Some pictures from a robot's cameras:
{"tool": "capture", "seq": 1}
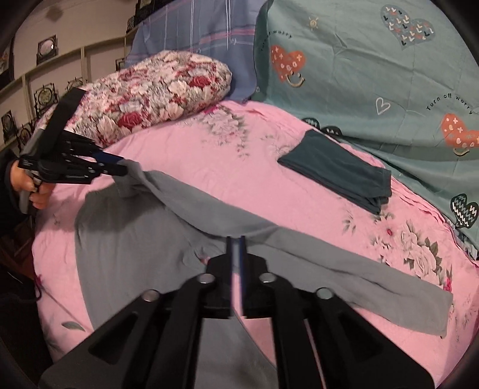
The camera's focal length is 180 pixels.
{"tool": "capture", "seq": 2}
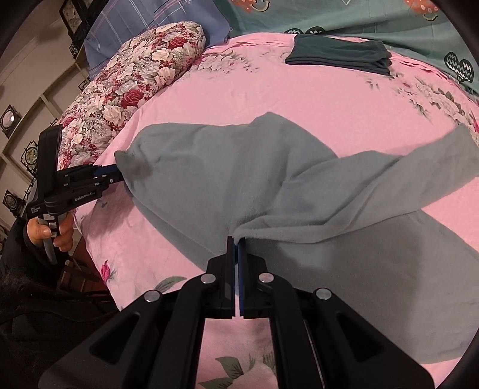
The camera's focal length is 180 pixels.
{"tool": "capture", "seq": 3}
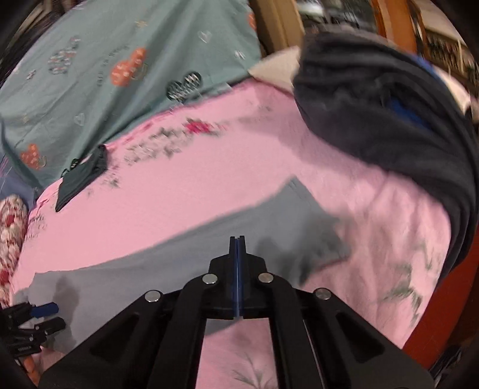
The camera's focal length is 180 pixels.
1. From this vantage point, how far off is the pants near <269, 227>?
Around 17.5 cm
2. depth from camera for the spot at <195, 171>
Around 30.5 cm
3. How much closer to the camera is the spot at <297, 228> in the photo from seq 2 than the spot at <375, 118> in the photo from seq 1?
22.7 cm
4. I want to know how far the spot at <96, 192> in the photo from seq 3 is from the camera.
Around 35.8 cm
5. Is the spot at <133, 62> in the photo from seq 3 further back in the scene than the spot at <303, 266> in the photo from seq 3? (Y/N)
Y
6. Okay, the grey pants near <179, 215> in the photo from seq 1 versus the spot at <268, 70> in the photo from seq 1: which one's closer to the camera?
The grey pants near <179, 215> in the photo from seq 1
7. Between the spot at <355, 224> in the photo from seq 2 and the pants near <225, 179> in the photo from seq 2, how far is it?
Around 13.6 cm
